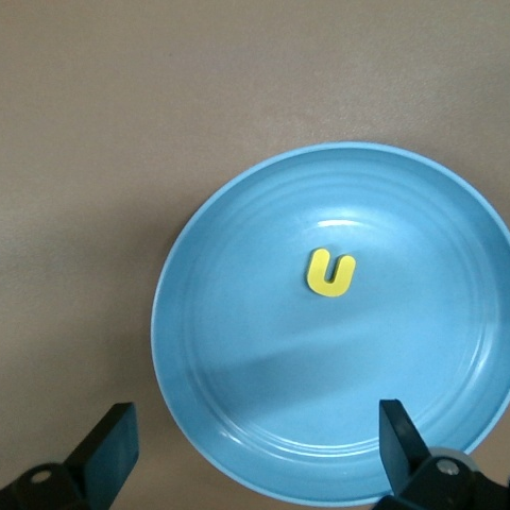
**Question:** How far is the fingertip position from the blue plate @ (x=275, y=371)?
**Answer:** 2.8 inches

